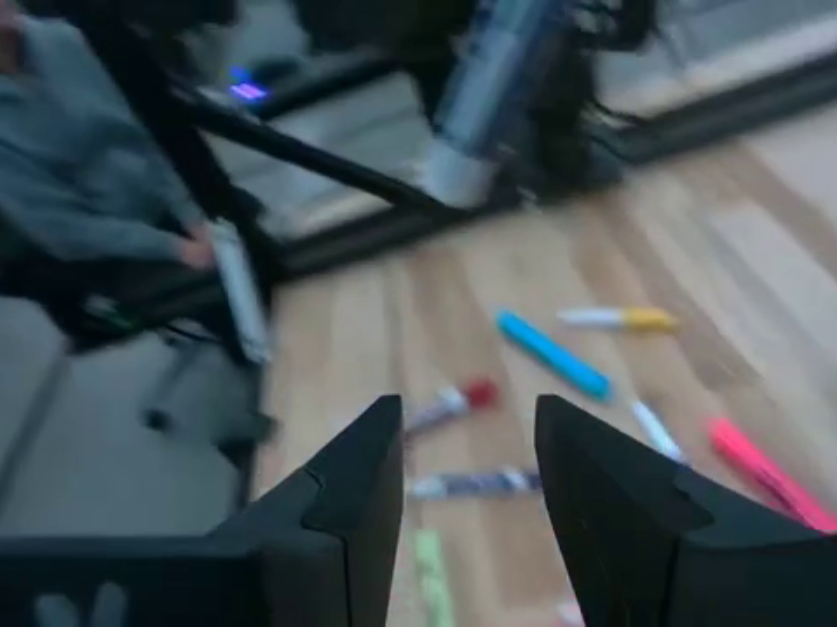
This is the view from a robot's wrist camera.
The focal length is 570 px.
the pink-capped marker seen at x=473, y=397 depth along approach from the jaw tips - 312 mm
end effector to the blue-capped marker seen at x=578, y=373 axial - 298 mm
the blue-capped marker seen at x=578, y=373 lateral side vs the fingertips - right
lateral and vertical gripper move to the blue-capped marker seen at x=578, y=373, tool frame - 116 mm right; 140 mm down
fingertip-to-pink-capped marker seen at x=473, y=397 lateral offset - 37 mm right
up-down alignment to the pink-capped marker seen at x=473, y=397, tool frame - 169 mm down
